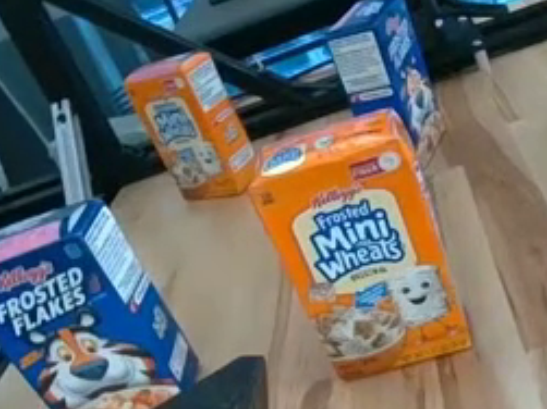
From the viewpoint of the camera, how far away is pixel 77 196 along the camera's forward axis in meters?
0.746

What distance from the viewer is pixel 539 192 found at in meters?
0.453

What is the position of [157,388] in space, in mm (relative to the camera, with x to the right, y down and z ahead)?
(-62, 103, 399)

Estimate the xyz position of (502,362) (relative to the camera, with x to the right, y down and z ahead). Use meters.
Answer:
(0.113, 0.078, 0.332)

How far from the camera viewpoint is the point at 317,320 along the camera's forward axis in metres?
0.356

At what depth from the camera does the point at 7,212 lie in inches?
34.36

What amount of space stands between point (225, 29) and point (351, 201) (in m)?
0.845

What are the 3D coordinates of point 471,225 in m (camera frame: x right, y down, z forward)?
(0.131, 0.014, 0.453)

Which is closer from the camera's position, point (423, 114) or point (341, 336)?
point (341, 336)

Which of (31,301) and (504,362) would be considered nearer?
(504,362)

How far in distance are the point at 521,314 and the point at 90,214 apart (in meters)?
0.229

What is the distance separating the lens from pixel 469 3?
735 millimetres

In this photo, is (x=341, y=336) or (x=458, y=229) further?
(x=458, y=229)

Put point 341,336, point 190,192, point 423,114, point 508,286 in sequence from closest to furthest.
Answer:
point 341,336
point 508,286
point 423,114
point 190,192

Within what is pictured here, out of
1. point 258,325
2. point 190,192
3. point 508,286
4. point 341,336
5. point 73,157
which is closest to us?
point 341,336

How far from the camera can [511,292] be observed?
1.230 feet

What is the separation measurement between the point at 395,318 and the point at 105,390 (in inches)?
6.65

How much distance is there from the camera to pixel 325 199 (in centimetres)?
32.0

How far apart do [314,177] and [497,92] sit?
380mm

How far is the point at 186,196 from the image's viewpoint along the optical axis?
0.700m

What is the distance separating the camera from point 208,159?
0.656 metres

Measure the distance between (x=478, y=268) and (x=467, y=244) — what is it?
0.095ft

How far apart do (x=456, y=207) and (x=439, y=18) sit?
307 mm
